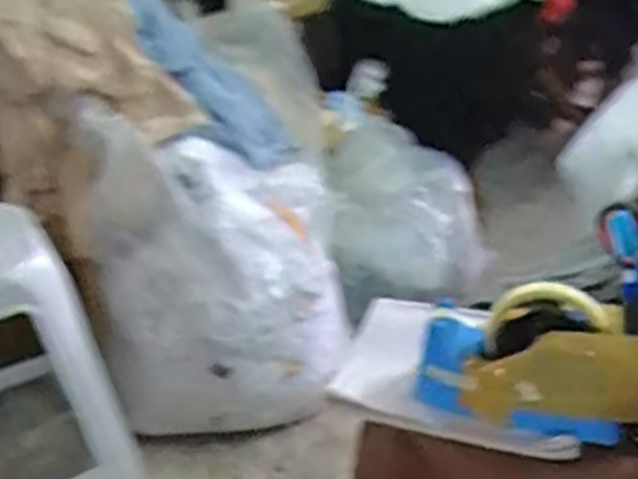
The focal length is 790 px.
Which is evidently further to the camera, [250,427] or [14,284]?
[250,427]

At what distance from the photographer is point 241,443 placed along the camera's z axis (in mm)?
1799

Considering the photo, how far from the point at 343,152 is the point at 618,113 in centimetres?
97.5

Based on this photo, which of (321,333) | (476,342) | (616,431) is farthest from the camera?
(321,333)

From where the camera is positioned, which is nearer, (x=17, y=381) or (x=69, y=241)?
(x=69, y=241)

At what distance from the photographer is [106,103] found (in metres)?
1.79

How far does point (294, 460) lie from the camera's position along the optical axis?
1.75 meters

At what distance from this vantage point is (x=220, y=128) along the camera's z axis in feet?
6.30

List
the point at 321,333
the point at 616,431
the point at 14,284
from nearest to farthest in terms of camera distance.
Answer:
the point at 616,431
the point at 14,284
the point at 321,333

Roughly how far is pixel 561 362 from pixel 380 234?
1.22 metres

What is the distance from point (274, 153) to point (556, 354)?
1.45 m

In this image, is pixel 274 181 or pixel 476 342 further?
pixel 274 181

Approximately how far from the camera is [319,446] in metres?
1.77

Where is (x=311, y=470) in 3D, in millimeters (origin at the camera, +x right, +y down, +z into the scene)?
(-17, 506, 1745)

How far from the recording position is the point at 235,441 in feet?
5.91

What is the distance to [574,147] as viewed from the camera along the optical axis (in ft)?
4.41

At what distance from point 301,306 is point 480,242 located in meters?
1.00

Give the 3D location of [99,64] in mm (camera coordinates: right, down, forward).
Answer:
(-465, -372, 1679)

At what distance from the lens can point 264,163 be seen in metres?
1.98

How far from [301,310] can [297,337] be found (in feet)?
0.21

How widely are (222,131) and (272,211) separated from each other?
340mm

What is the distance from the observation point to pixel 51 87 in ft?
5.50

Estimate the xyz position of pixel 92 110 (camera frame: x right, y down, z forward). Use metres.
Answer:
(-0.505, -0.287, 1.767)
